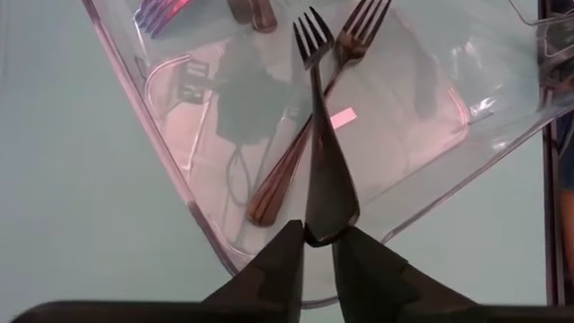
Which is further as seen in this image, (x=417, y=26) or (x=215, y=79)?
(x=417, y=26)

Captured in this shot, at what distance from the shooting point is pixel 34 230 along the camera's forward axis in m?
0.171

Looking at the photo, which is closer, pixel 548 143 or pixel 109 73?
pixel 109 73

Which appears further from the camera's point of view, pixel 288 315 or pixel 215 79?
pixel 215 79

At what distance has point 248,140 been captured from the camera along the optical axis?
8.47 inches

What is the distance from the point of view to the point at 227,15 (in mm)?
236

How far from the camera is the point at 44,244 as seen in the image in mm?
170

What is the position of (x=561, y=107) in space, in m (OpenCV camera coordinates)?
(0.243, -0.048, 0.300)

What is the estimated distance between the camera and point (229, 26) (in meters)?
0.234

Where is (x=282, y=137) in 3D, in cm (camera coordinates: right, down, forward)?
(-0.3, -1.5, 22.2)

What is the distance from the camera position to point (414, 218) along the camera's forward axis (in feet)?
0.761

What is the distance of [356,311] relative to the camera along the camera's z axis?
0.079 metres

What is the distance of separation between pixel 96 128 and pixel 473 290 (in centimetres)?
26.7

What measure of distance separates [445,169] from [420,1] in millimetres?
147

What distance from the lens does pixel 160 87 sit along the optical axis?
209 mm

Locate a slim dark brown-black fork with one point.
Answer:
(320, 140)

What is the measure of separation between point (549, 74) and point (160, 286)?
0.366 m

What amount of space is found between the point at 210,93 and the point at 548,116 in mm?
289
